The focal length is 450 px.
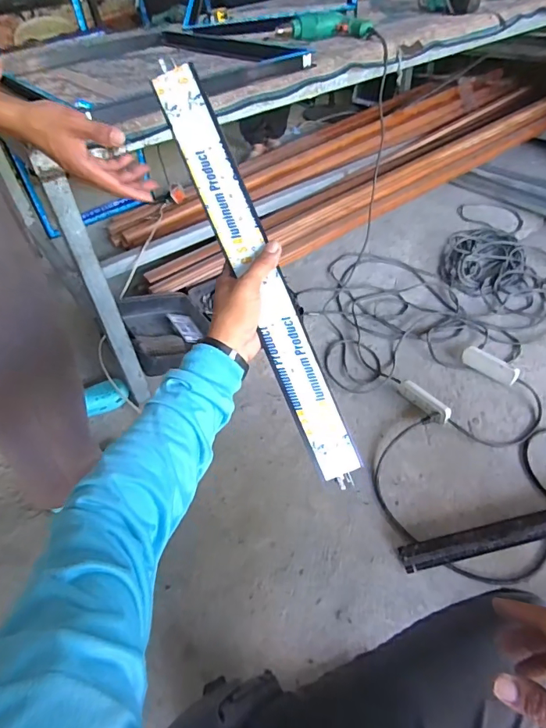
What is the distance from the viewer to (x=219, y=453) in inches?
47.76

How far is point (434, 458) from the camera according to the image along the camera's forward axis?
3.736 ft

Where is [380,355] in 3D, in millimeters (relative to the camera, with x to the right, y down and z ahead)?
(338, -28, 1422)

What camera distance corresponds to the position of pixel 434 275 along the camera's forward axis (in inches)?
67.47

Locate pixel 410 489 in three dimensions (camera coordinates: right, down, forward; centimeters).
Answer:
(33.0, 30.2, 109.0)

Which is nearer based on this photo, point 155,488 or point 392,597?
point 155,488

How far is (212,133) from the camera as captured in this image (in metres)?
0.53

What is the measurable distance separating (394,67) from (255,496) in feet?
3.90

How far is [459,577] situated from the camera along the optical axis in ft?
3.00

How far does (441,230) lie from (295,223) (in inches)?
24.86

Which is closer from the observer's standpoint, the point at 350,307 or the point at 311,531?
the point at 311,531

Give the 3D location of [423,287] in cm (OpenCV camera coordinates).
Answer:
(55.3, -28.2, 166.4)

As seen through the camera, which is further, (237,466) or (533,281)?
(533,281)

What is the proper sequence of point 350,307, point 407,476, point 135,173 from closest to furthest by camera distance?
point 135,173 → point 407,476 → point 350,307

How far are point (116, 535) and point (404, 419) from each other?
980 mm

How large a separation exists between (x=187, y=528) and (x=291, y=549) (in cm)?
25.1

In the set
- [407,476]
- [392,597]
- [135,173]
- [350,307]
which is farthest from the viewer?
[350,307]

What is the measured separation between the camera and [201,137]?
527 mm

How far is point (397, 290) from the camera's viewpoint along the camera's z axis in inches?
65.86

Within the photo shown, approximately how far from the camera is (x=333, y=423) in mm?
542

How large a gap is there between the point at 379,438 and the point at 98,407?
2.639ft

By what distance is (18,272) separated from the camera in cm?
75.2

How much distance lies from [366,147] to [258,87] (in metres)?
1.58
